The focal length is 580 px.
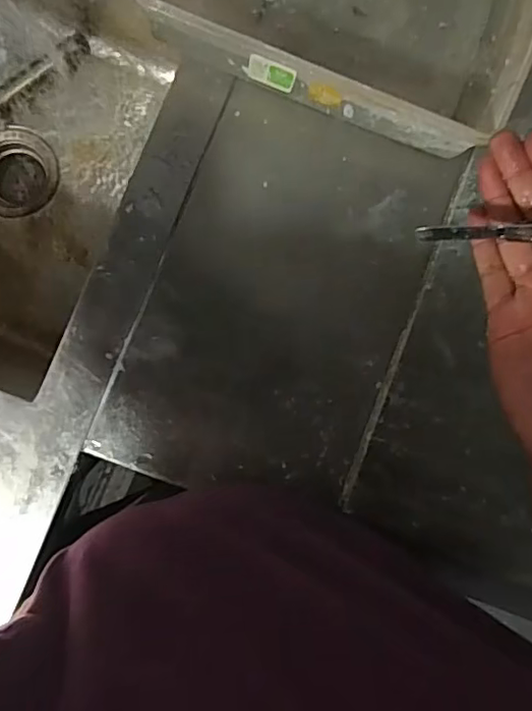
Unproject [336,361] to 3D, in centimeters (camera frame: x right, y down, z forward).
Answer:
(5.4, 0.3, 45.7)

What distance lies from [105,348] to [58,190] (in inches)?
14.98

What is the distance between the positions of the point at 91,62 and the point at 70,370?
48.0cm

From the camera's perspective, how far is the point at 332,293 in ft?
1.494

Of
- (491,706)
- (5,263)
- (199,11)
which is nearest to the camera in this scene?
(491,706)

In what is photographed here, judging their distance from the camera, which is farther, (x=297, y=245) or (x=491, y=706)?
(x=297, y=245)

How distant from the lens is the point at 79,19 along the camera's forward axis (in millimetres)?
664

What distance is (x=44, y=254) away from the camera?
0.717 m

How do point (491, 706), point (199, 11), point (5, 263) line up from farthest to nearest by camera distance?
1. point (5, 263)
2. point (199, 11)
3. point (491, 706)

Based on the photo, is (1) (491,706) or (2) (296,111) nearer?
(1) (491,706)

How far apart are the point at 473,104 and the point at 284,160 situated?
0.154m

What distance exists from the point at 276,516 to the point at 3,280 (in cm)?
52.1

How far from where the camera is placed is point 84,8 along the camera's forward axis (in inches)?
25.79

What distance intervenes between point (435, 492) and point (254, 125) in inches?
12.17

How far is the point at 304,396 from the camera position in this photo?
0.453 meters

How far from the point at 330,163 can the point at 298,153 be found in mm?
26

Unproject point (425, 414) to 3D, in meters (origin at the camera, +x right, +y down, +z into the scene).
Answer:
(0.119, 0.042, 0.446)

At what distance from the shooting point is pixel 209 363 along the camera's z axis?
17.53 inches

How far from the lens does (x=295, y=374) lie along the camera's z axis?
1.486 ft

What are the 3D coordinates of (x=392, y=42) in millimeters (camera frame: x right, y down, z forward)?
(99, -247, 443)

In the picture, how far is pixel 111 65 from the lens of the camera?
71.8cm

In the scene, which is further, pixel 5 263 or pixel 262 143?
pixel 5 263

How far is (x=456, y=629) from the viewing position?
0.265m
